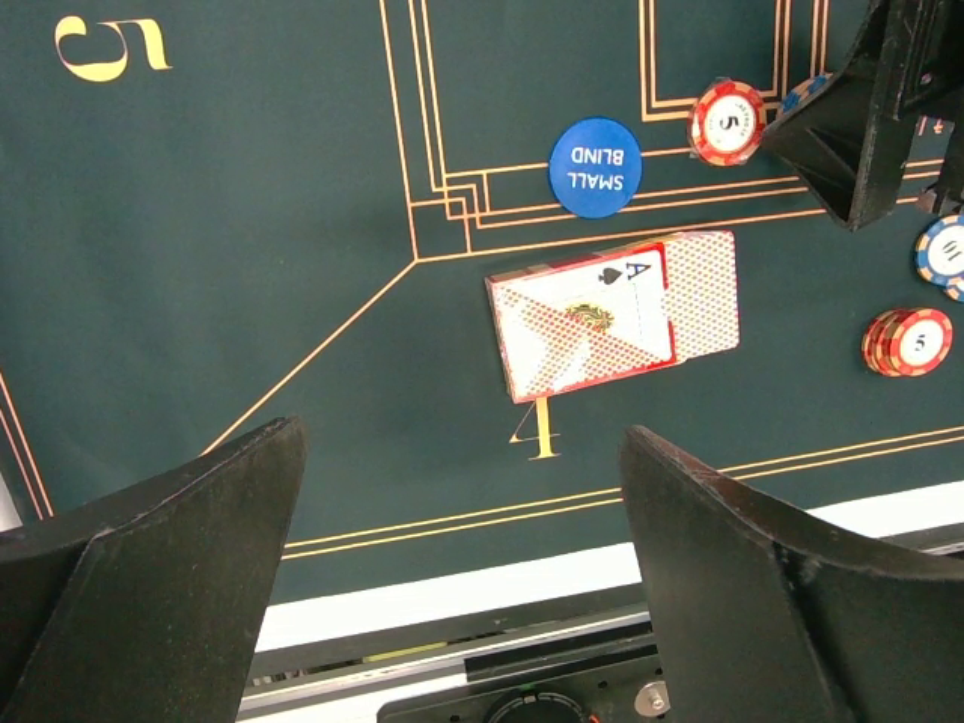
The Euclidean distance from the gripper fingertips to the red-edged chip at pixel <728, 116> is 24 cm.
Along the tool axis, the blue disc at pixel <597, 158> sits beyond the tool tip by 19 cm.
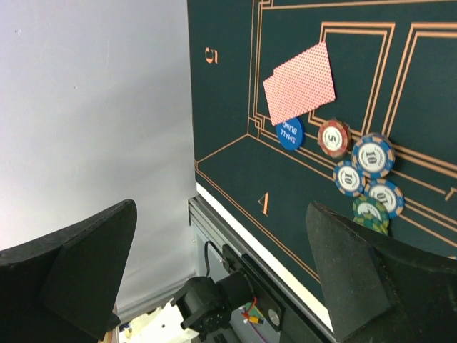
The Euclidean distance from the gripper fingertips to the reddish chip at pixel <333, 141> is 20 cm.
